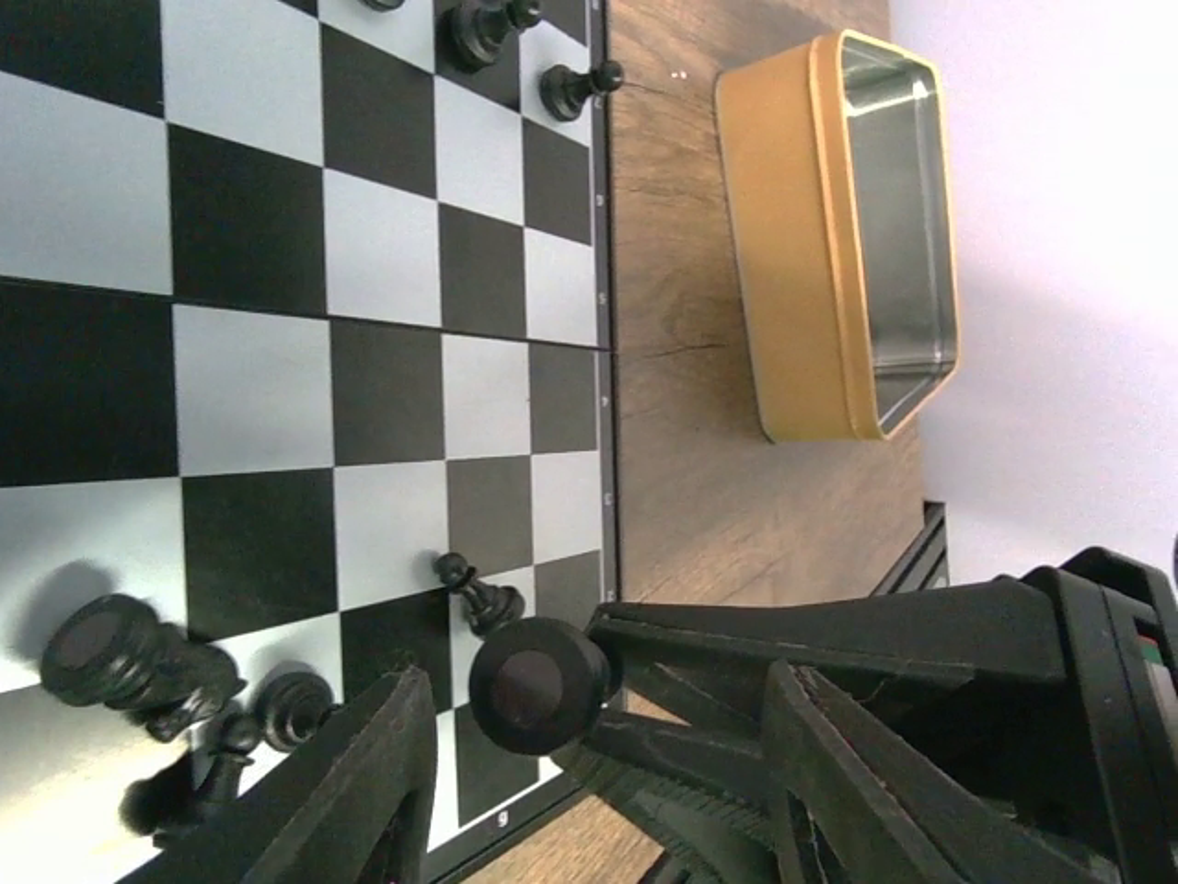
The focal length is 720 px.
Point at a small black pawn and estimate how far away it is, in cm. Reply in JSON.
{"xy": [565, 91], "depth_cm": 21.0}
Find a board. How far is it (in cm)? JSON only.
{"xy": [308, 336], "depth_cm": 15.2}
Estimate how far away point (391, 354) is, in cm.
16.8
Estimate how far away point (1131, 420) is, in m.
0.565
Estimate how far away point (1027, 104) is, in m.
0.551
